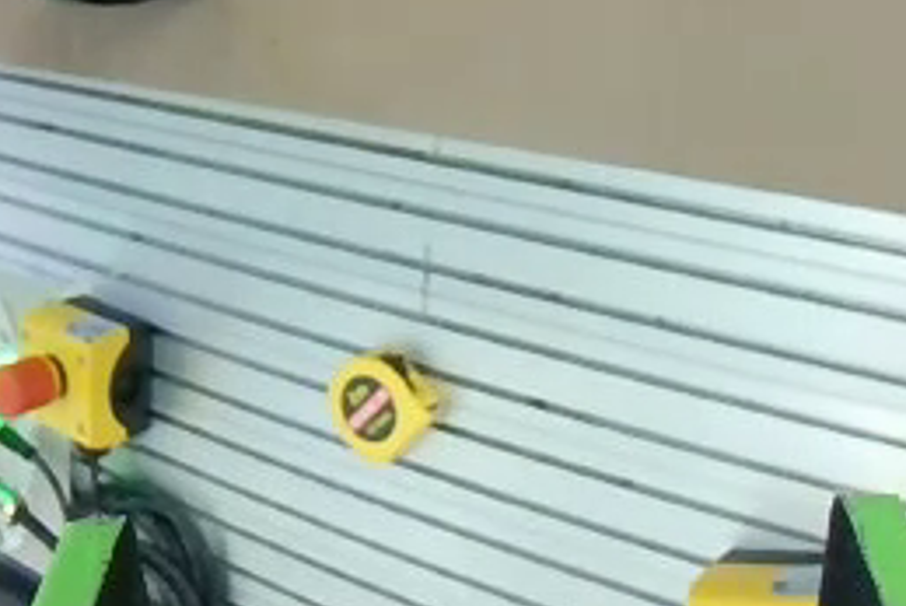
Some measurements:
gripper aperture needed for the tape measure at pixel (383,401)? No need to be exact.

Around 6 cm across.

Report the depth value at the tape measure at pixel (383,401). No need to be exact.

Roughly 70 cm.

